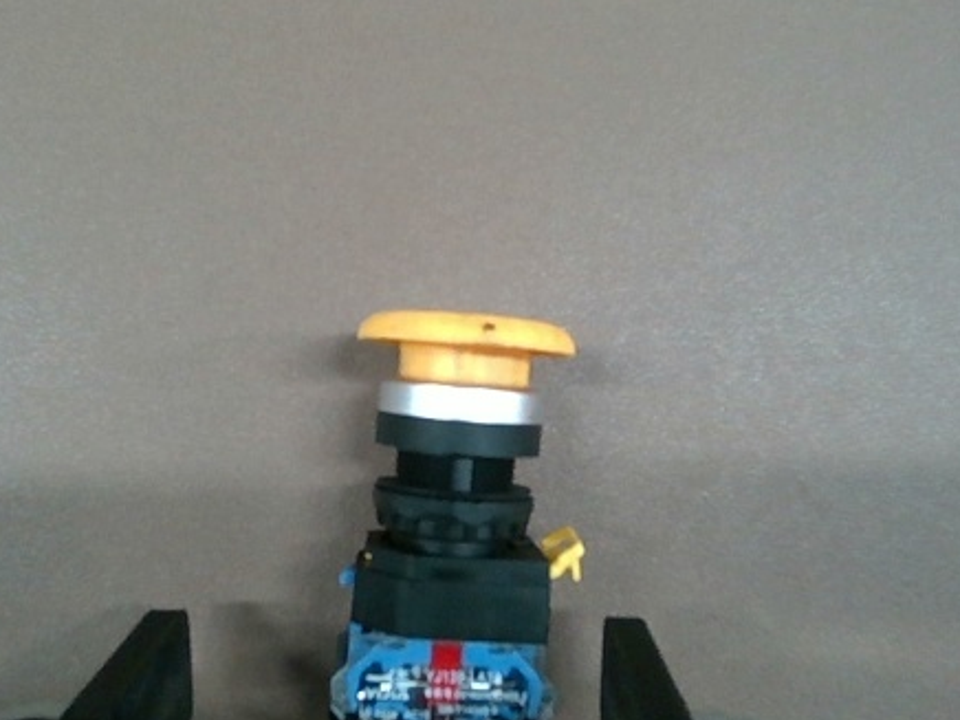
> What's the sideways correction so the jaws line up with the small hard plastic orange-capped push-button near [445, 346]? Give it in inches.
right: 0.4 in
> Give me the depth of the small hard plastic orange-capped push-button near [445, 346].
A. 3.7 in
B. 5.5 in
B
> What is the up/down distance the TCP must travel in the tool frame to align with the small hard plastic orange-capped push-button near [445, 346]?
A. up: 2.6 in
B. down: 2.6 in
A
